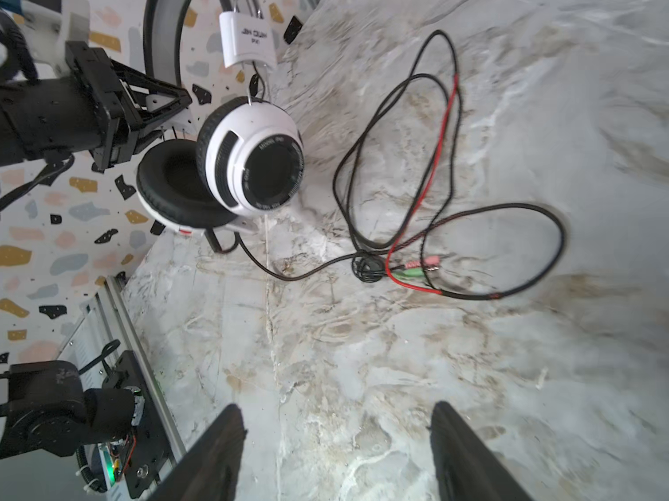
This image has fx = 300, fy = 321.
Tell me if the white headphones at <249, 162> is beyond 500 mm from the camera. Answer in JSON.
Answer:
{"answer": false}
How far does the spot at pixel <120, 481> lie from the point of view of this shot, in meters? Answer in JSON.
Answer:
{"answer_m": 0.404}
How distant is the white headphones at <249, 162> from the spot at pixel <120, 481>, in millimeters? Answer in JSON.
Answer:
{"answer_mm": 449}
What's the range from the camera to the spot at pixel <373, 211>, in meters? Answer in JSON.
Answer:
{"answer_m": 0.368}
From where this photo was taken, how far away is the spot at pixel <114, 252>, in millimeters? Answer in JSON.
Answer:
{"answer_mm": 626}
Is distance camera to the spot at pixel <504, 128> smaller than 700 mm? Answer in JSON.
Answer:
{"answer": true}
